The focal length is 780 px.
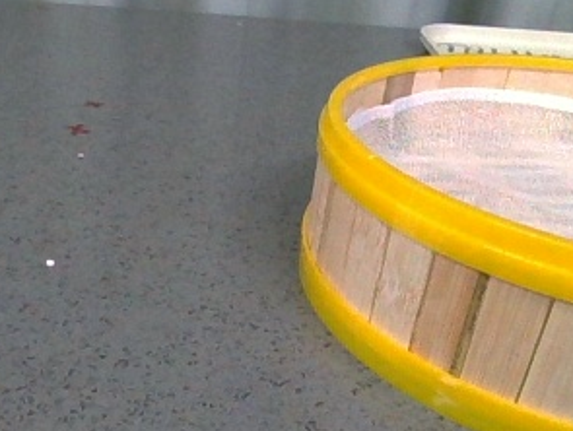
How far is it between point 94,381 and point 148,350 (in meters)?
0.026

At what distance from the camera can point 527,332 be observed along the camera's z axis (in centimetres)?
23.1

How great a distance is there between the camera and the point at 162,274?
31.0cm

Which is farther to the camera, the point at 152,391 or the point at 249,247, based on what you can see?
the point at 249,247

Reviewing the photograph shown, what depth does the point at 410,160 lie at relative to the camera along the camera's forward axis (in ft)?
1.212

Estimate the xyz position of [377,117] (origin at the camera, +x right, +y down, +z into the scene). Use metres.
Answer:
(0.040, -0.043, 0.369)

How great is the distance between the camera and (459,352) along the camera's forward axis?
244 mm

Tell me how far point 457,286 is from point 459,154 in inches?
6.23

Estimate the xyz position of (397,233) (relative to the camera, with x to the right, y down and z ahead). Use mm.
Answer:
(33, 6, 250)

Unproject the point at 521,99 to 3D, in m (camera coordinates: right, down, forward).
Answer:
(0.113, -0.055, 0.412)

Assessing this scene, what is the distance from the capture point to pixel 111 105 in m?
0.494

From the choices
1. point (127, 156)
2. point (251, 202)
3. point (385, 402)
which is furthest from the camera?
point (127, 156)

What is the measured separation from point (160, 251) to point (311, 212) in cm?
6.7

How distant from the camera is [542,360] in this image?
23.1 cm

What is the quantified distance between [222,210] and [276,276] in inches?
2.57

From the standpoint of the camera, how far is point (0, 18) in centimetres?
68.8

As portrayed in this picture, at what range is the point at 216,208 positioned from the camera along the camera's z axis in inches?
14.66

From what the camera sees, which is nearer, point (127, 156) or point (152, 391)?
point (152, 391)

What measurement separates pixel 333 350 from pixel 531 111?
19.7 cm

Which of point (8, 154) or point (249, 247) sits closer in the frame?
point (249, 247)

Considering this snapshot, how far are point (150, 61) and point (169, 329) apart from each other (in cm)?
36.6

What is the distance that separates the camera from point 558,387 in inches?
9.13

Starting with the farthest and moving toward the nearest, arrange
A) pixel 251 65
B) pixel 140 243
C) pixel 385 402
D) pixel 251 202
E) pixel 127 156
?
pixel 251 65 > pixel 127 156 > pixel 251 202 > pixel 140 243 > pixel 385 402
